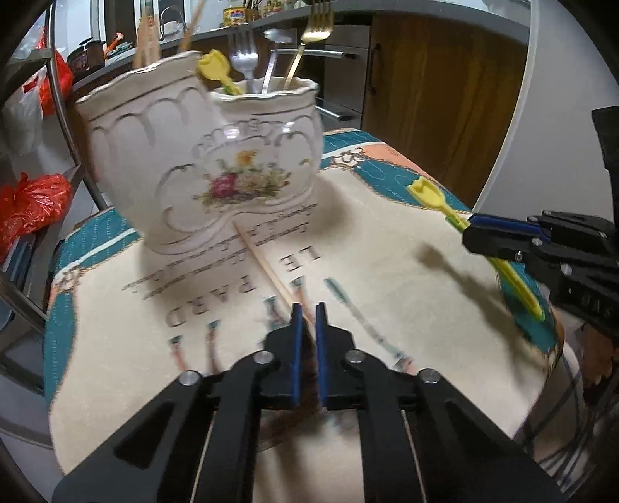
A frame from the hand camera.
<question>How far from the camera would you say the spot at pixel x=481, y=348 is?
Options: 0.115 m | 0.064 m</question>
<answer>0.115 m</answer>
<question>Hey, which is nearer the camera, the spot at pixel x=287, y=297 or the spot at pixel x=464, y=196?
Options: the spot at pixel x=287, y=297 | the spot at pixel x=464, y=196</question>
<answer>the spot at pixel x=287, y=297</answer>
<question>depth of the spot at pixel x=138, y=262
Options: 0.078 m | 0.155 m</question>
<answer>0.155 m</answer>
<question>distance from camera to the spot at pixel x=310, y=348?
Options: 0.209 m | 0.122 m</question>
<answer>0.122 m</answer>
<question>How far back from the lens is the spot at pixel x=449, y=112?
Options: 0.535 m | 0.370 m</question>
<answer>0.370 m</answer>
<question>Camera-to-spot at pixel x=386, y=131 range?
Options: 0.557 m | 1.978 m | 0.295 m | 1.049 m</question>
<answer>0.557 m</answer>
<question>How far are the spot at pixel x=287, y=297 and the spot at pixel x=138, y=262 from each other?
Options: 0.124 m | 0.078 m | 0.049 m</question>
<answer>0.124 m</answer>
